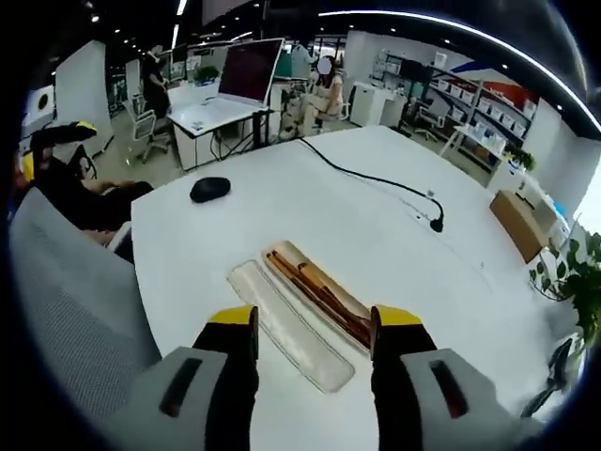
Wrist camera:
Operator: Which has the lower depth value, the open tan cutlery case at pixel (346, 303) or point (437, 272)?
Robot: the open tan cutlery case at pixel (346, 303)
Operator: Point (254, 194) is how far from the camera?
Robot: 439 mm
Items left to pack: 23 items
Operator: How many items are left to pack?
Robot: There are 23 items left to pack.
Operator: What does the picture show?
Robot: A gripper with two yellow-tipped fingers is over a white table in an office, facing an open case with brown utensils inside.
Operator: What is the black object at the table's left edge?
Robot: A computer mouse.
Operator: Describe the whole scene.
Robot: A white table holds an open case of brown utensils, a black mouse, a black cable and a cardboard box. Behind it is an office with desks, a large monitor, shelves and a few people. Green leaves are visible at the right, and two gripper fingers reach in from the bottom.
